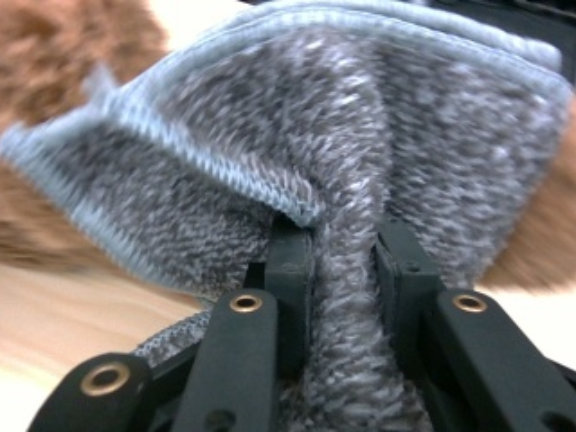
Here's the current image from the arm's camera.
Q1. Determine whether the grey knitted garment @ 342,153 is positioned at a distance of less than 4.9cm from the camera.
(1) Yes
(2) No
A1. (2)

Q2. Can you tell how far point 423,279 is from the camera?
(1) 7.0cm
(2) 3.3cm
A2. (1)

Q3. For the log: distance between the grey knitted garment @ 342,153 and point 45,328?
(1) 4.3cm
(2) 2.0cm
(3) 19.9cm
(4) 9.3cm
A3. (3)

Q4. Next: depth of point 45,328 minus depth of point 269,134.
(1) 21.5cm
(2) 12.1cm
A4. (2)

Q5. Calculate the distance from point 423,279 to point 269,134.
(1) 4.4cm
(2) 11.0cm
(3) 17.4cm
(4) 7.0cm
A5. (1)

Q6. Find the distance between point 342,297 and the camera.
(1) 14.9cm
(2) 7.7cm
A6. (2)

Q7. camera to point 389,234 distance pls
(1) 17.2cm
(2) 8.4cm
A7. (2)

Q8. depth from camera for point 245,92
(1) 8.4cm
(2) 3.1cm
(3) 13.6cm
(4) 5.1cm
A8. (1)

